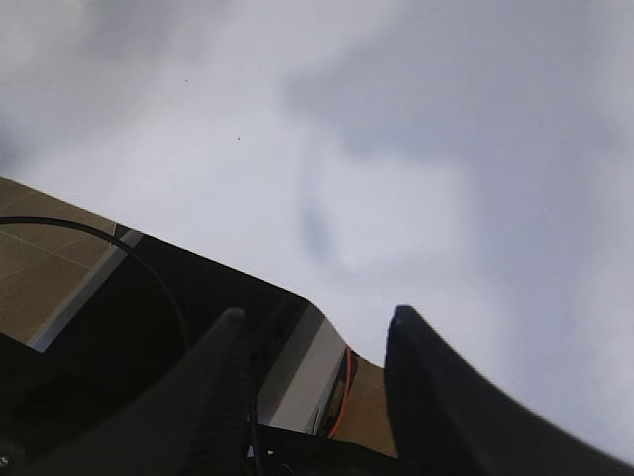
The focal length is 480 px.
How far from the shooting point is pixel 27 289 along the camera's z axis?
1.469 m

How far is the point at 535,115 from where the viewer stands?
0.280 metres

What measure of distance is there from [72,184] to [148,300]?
28.4cm

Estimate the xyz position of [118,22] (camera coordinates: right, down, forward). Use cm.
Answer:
(-12.6, -12.3, 30.7)

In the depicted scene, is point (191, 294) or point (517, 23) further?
point (191, 294)

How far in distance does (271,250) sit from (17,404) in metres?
0.313

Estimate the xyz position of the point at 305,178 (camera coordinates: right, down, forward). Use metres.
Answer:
(-0.009, -0.025, 0.305)

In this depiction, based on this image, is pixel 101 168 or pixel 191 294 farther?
pixel 191 294

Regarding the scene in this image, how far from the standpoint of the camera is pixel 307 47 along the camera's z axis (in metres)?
0.292

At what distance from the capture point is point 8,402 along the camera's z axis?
447 millimetres

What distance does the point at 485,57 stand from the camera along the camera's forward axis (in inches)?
10.98

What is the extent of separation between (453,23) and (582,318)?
0.190 meters

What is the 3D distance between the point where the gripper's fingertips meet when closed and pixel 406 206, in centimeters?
18.9

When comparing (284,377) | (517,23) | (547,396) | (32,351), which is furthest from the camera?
(284,377)

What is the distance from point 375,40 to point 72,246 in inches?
54.29

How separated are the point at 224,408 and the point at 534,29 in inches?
10.53

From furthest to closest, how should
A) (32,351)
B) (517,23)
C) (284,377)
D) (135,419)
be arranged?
(284,377), (32,351), (517,23), (135,419)

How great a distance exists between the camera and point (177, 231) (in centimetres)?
32.4

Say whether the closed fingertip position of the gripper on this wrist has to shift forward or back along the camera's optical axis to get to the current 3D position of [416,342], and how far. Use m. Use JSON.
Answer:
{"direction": "back", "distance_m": 0.023}

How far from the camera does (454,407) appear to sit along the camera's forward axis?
7.6cm

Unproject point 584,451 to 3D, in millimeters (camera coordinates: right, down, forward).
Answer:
(35, 30, 64)

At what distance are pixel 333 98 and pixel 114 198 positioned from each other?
0.528 feet

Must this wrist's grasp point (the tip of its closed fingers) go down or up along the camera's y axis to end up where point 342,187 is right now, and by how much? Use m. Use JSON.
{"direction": "up", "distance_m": 0.044}

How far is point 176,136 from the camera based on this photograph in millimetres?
313

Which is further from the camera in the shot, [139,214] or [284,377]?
[284,377]

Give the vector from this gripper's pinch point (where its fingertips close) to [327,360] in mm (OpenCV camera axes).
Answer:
(15, 217, 711)

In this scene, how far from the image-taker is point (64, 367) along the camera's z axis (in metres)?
0.514
